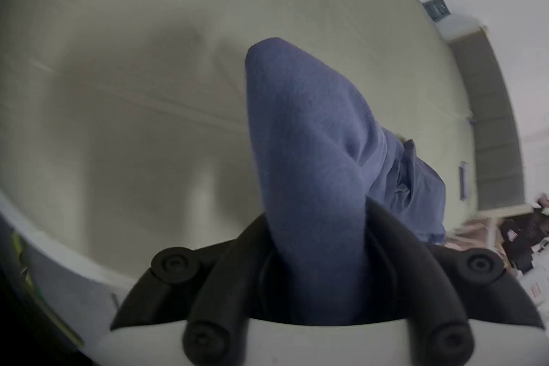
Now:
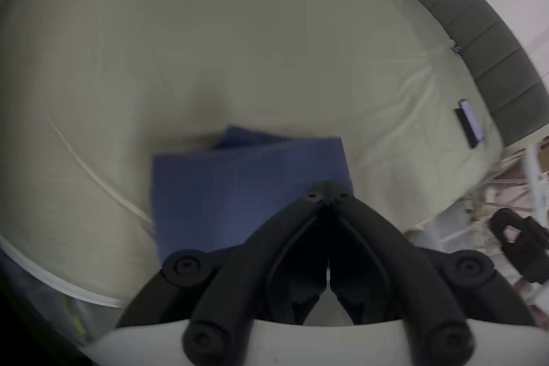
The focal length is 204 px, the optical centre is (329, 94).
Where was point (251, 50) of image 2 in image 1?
[389, 84]
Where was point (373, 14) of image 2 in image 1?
[436, 75]
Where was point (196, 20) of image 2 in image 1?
[364, 42]
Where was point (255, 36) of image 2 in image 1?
[391, 73]
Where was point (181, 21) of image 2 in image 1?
[357, 38]
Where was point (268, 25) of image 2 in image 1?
[396, 67]
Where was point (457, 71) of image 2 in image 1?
[467, 138]
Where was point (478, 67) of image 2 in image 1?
[482, 142]
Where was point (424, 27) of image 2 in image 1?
[457, 95]
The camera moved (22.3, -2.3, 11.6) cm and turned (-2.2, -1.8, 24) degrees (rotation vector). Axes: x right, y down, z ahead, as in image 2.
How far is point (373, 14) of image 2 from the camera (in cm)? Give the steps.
Match in image 1: (436, 75)
Lens distortion: too large to triangulate
Depth by eye: about 55.2 cm
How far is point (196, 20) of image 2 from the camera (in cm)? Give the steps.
Match in image 1: (364, 42)
Lens distortion: too large to triangulate
Depth by eye: about 24.3 cm
